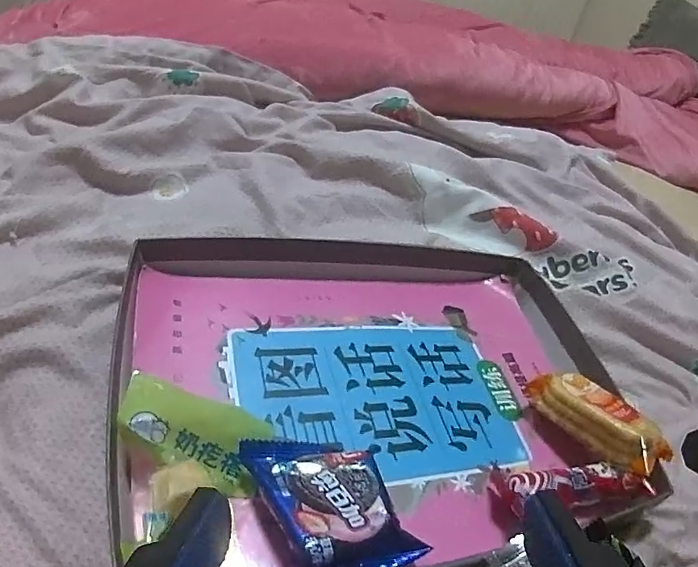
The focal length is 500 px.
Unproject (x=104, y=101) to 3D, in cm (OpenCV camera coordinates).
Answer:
(-25.8, -20.2, 46.2)

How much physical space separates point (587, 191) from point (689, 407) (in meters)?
0.329

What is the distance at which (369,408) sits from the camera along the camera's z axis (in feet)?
0.910

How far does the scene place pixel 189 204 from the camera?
1.278 feet

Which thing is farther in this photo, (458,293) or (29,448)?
(458,293)

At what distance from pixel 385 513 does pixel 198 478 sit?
82mm

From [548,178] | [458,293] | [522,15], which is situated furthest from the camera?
[522,15]

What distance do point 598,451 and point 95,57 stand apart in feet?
2.072

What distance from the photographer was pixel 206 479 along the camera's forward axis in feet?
0.631

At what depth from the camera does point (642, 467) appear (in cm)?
23.2

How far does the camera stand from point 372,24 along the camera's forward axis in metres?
0.791

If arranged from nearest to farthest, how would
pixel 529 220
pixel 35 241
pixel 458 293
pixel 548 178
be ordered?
pixel 35 241 < pixel 458 293 < pixel 529 220 < pixel 548 178

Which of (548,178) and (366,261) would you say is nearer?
(366,261)

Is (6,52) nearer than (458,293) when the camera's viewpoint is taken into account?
No

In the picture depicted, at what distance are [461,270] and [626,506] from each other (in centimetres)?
22.0

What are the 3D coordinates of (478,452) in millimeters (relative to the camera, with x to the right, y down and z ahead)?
(75, 96, 269)

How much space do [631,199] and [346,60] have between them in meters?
0.437

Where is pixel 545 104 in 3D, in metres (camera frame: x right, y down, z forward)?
(0.359, -0.351, 0.850)

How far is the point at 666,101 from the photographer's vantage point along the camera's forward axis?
4.149 ft

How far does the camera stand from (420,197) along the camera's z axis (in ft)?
1.513

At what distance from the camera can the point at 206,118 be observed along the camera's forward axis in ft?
1.553

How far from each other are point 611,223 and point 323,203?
353mm

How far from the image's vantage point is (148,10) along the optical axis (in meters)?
0.678
